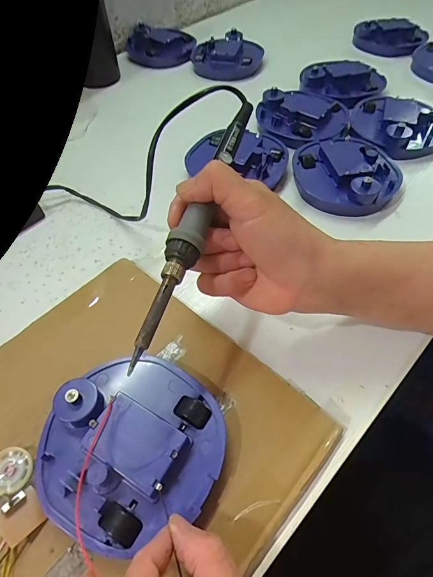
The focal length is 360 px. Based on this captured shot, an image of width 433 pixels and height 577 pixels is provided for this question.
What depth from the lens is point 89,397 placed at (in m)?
0.23

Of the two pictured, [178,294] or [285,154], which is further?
[285,154]

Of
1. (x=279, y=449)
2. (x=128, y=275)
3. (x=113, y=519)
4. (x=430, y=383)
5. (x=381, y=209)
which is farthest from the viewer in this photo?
(x=430, y=383)

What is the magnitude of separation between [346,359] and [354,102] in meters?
0.35

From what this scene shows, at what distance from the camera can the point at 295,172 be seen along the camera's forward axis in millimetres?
384

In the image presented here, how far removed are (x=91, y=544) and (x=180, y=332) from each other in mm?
141

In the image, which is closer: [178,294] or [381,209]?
[178,294]

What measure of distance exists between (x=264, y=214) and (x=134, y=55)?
502 mm

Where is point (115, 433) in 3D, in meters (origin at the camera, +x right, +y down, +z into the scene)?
(-0.060, 0.086, 0.215)

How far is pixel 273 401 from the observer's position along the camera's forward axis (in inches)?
9.80

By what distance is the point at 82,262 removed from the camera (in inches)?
13.16

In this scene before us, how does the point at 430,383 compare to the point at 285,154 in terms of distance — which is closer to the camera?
the point at 285,154

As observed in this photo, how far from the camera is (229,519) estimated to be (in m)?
0.21

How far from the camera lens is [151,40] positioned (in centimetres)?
55.2

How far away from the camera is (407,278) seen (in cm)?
22.9

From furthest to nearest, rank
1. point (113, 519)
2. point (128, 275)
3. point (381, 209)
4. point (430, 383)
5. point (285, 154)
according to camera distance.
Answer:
1. point (430, 383)
2. point (285, 154)
3. point (381, 209)
4. point (128, 275)
5. point (113, 519)

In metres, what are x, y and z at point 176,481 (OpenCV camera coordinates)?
(-0.023, 0.111, 0.209)

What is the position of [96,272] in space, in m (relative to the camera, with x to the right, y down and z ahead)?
(-0.108, -0.015, 0.327)

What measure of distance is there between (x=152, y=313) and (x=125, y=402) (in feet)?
0.23

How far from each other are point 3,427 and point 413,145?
0.49 m

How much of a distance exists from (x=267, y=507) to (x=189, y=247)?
6.24 inches

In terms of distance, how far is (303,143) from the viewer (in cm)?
41.4

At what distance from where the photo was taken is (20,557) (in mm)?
202
